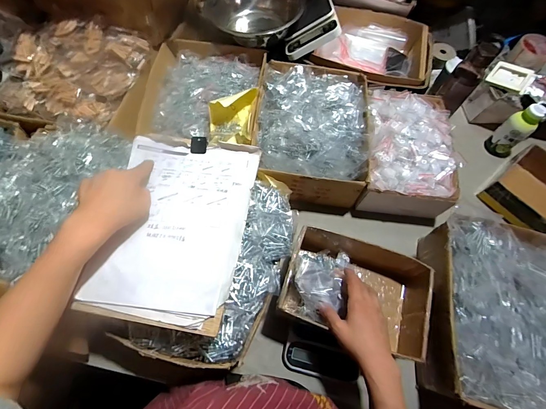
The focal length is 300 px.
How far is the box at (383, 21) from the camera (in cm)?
83.1
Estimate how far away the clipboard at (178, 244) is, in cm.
48.0
